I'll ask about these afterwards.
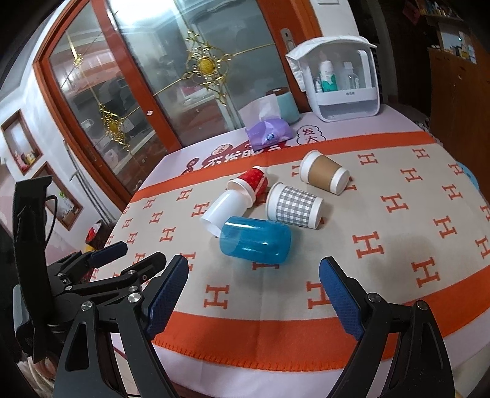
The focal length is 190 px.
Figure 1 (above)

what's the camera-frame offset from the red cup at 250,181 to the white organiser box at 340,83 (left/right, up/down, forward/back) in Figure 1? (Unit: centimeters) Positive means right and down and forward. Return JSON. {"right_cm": 30.5, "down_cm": -37.4, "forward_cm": 9.2}
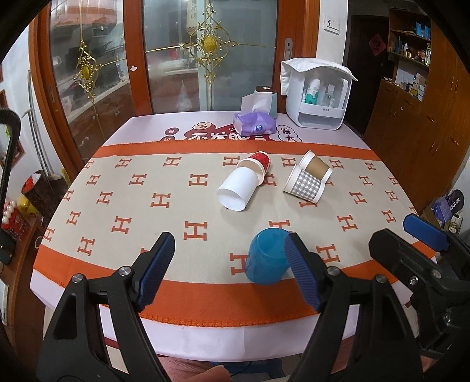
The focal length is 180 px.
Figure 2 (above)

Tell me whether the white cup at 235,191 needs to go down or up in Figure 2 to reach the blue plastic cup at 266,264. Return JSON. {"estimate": "down"}
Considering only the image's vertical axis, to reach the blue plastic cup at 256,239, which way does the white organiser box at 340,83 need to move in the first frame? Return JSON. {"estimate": "down"}
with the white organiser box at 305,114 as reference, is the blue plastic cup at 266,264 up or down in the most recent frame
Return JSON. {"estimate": "down"}
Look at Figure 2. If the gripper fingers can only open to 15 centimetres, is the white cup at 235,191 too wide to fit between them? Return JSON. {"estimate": false}
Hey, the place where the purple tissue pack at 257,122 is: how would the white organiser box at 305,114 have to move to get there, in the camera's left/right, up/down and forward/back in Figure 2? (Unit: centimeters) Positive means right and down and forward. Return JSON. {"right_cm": -22.8, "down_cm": 7.8, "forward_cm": -6.9}
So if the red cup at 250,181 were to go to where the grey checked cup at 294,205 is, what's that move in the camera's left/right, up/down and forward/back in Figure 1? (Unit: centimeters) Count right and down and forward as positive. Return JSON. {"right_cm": 7.4, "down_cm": 5.3, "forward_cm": -8.6}
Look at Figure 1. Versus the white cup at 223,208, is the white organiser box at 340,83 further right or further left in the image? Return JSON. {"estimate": "right"}
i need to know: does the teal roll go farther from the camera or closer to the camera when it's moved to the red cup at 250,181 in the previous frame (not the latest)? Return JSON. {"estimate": "closer"}
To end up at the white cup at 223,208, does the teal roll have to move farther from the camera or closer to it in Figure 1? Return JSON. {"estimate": "closer"}
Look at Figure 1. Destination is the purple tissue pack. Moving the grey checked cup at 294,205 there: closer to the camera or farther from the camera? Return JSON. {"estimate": "farther"}
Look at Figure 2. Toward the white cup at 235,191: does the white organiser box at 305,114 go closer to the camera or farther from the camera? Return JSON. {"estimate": "closer"}
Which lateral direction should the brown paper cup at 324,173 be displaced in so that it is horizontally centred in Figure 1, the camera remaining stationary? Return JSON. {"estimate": "left"}
